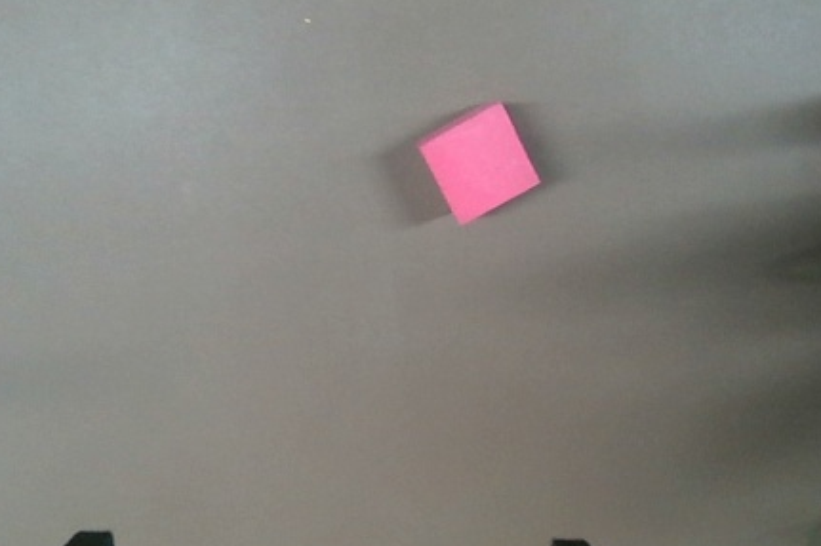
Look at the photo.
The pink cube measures 57 millimetres across.
